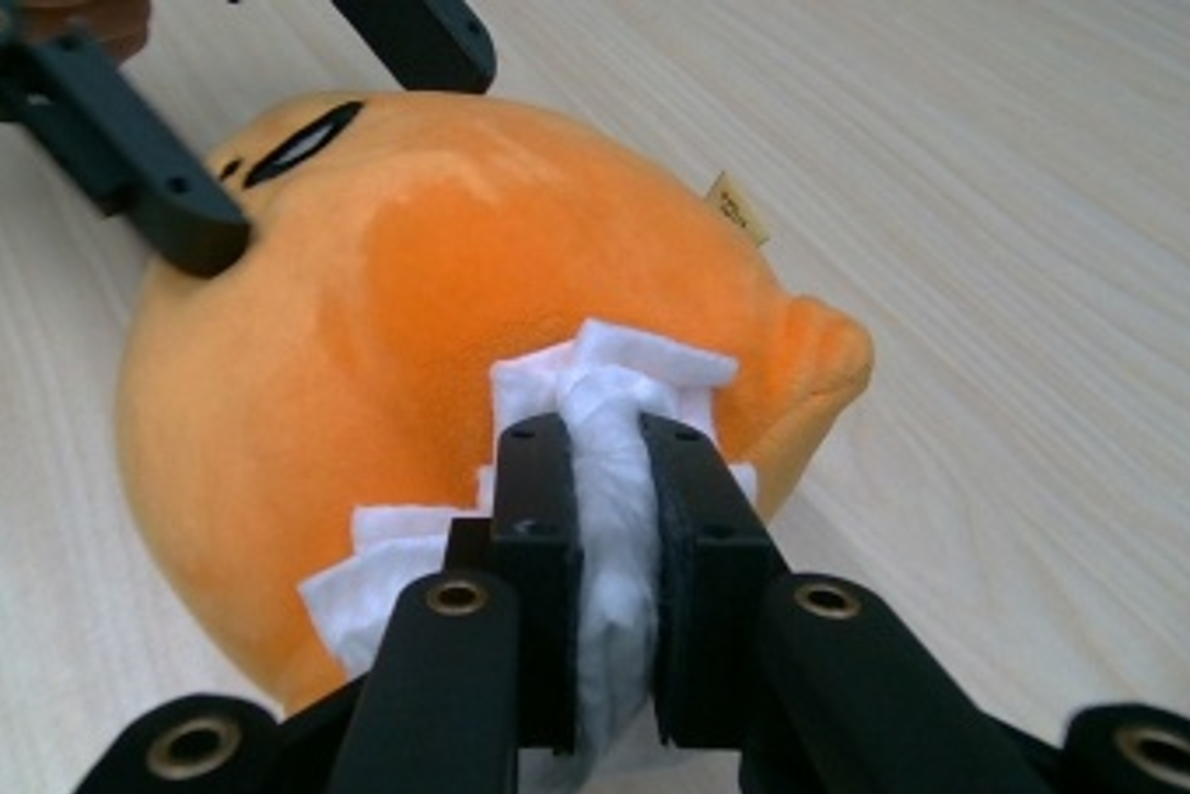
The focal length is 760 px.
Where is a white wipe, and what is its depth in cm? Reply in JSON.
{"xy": [621, 372], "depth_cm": 10.6}
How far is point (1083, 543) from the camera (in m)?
0.20
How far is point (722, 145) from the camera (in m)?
0.29
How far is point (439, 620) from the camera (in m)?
0.07
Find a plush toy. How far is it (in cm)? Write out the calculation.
Pixel: (467, 229)
Edge pixels: (123, 476), (729, 227)
Size in the image = sqrt((729 - 123)**2 + (476 - 227)**2) = 655 px
Physical size ~ 11.0 cm
Distance = focal length * physical size / size in the image = 760 * 11.0 / 655 = 12.8 cm
